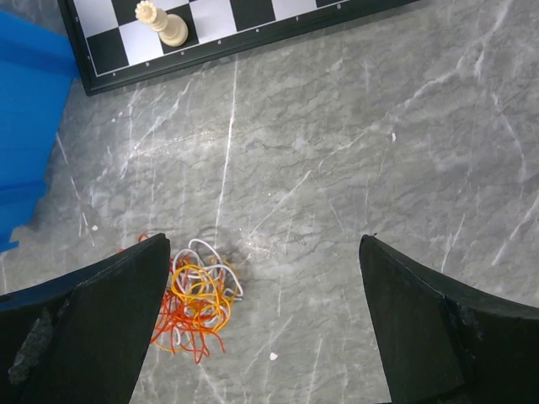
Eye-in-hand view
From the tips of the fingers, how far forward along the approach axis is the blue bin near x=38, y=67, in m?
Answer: 0.192 metres forward.
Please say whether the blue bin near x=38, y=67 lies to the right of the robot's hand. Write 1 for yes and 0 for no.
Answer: 0
